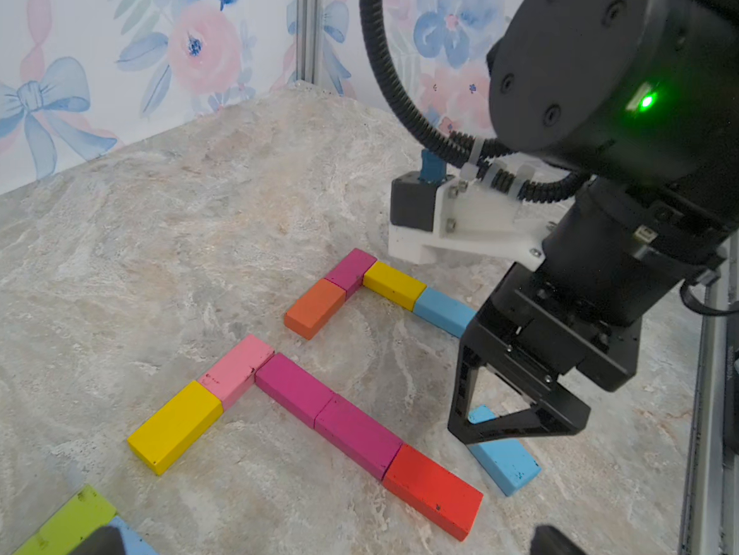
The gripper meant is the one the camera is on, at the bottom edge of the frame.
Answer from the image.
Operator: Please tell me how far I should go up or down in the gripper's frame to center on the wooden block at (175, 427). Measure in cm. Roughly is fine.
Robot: Move 12 cm down.
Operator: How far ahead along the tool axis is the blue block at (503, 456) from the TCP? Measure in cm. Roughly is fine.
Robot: About 16 cm, forward only.
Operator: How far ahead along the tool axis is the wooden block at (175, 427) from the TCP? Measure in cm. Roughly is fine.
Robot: About 17 cm, forward only.
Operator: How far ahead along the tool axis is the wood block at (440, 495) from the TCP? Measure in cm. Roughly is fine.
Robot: About 13 cm, forward only.
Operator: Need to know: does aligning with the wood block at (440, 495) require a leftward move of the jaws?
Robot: Nope.
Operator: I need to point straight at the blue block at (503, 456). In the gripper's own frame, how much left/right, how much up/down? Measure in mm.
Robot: Shift 124 mm to the right and 141 mm down.
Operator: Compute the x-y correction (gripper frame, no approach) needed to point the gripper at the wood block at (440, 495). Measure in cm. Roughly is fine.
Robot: The in-plane displacement from the gripper axis to the wood block at (440, 495) amounts to 7 cm to the right and 14 cm down.
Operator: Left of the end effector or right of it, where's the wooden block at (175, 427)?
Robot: I'm going with left.
